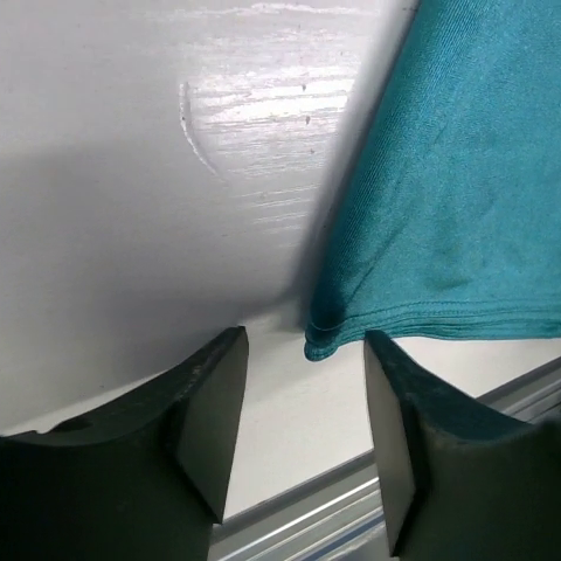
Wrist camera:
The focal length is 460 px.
Would the tool's pointing direction hit within 4 centimetres of the cloth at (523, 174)?
A. No
B. Yes
A
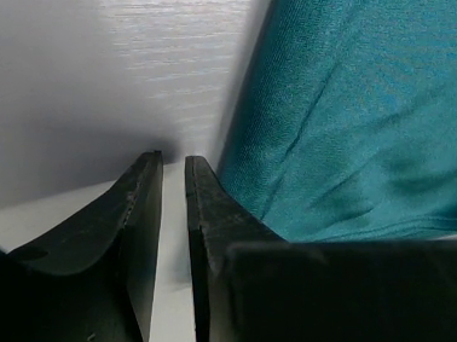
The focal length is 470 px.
Would the tool's pointing direction hit within 5 centimetres of the cloth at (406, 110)?
A. Yes
B. No
B
